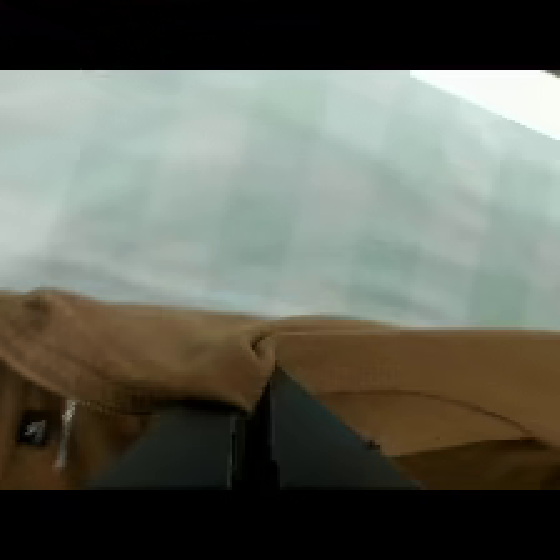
What is the distance between the camera and the point at (x=448, y=88)?
Options: 10.7 cm | 34.3 cm | 6.0 cm | 19.2 cm
-> 34.3 cm
Where along the depth axis is the point at (x=478, y=283), counting from the camera?
Options: 34.6 cm | 21.5 cm
-> 34.6 cm
Depth reading at the point at (x=431, y=101)?
Options: 16.7 cm | 34.0 cm
-> 34.0 cm
Please determine how far apart the point at (x=178, y=261) and the point at (x=336, y=158) are.
Options: 10.1 cm | 19.8 cm
-> 10.1 cm
I'm wondering how far the point at (x=388, y=208) is from the point at (x=478, y=283).
Options: 3.5 cm | 14.4 cm | 1.7 cm | 7.1 cm
-> 7.1 cm
does the point at (x=388, y=208) sit further than 20 cm away from the lens
Options: Yes | No
-> Yes
